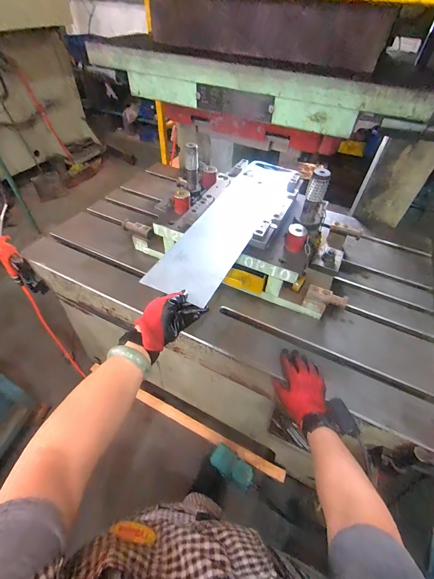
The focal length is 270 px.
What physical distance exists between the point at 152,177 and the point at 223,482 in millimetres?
1398

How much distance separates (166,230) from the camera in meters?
0.792

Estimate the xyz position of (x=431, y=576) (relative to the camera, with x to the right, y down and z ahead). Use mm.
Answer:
(514, 688, 651)

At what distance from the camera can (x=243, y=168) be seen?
91.8 cm

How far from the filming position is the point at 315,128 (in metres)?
0.456

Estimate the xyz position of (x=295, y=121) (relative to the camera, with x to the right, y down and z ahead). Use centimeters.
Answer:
(13.4, -28.5, 46.1)

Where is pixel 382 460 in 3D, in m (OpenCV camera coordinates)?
(0.392, 0.407, 0.646)

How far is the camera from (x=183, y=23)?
51.2 centimetres

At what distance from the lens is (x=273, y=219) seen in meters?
0.750

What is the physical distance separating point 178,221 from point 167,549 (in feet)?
2.317

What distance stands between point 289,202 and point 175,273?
0.432m

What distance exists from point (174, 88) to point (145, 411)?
1.329m

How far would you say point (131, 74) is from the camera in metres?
0.531

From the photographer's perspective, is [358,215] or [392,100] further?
[358,215]

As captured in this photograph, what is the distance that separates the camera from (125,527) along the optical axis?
11.46 inches

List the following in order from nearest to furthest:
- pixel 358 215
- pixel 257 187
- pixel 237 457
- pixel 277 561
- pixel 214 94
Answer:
pixel 277 561, pixel 214 94, pixel 257 187, pixel 358 215, pixel 237 457

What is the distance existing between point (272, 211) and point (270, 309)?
288 mm

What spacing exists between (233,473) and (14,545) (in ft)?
3.917

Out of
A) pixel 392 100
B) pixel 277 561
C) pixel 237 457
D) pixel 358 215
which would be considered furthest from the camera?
pixel 237 457

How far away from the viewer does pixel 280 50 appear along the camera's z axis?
19.11 inches

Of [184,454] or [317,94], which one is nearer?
[317,94]

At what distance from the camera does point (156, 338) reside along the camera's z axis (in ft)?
1.483
